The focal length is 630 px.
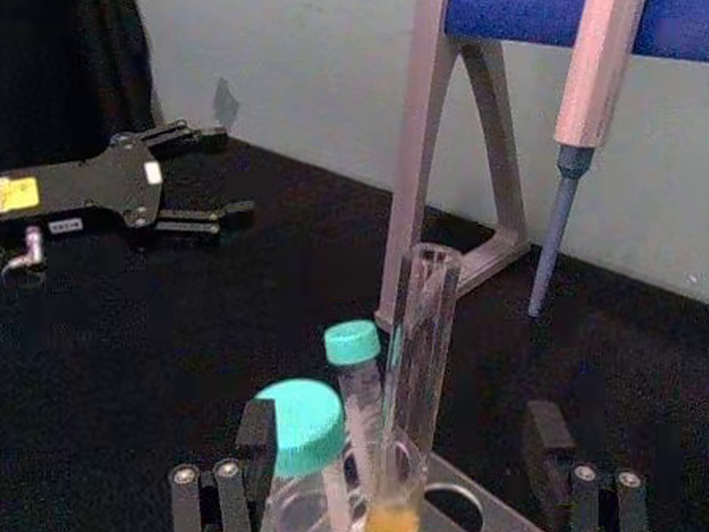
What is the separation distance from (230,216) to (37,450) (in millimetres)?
183

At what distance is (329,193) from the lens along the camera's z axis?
682 millimetres

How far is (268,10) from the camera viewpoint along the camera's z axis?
0.703 meters

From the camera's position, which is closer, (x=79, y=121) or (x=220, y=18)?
(x=220, y=18)

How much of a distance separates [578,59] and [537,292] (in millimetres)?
126

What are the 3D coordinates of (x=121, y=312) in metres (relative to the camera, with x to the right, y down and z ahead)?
(-0.188, 0.037, 0.511)

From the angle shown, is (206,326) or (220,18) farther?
(220,18)

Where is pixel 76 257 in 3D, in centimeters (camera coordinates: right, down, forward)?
(-26.4, -0.9, 60.0)

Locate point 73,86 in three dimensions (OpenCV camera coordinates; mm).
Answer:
(-437, -281, 962)

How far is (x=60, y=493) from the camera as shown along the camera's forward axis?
35.7 centimetres

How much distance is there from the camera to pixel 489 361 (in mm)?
420

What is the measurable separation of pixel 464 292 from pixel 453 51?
0.617ft

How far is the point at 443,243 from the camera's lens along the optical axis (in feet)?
1.845

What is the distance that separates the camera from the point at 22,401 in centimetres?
42.9

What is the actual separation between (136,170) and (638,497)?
349mm

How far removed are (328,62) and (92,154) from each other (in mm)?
536

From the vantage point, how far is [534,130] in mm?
505

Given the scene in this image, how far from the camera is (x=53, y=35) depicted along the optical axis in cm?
91.8

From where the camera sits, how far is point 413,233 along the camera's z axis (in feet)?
1.393

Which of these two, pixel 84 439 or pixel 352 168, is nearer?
pixel 84 439

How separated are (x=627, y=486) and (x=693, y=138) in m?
0.355

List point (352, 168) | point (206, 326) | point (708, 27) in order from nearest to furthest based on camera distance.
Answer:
point (708, 27), point (206, 326), point (352, 168)

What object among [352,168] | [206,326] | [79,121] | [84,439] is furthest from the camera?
[79,121]
